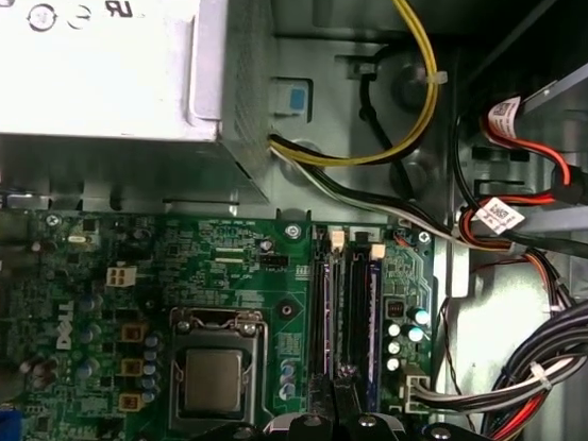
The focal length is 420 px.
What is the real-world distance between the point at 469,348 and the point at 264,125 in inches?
6.78

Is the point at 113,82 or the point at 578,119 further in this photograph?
the point at 578,119

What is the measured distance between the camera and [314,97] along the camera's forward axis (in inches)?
9.81

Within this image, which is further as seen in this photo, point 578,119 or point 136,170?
point 578,119

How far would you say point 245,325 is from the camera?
229mm

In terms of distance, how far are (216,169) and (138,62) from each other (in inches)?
1.66

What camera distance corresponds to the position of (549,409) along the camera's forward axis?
0.798 feet

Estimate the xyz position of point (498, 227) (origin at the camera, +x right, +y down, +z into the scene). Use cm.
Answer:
(8.3, 0.3, 16.8)

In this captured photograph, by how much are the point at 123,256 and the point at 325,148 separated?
0.129m

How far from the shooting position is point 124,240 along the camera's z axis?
0.235 meters

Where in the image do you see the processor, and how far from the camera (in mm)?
[213,375], 224 mm

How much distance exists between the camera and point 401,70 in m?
0.248

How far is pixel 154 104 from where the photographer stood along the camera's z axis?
0.094 meters

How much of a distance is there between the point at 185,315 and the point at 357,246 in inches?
3.95

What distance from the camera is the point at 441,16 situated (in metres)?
0.214

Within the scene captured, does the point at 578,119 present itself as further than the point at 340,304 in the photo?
No

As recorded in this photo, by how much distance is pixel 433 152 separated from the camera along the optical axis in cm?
24.5

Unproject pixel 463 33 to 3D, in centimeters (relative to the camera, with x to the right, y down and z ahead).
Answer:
(9.3, -10.3, 22.9)

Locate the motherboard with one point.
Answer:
(106, 255)

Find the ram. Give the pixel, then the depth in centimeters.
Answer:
[373, 312], 21.4 centimeters

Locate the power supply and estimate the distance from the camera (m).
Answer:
[96, 53], 0.095 m
